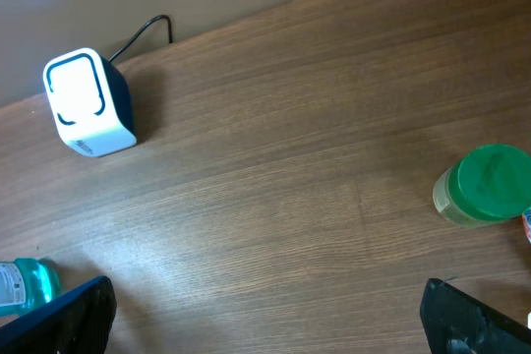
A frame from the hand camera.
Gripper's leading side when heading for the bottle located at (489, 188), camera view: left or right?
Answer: Right.
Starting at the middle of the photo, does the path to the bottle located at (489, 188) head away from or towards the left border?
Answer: Away from.
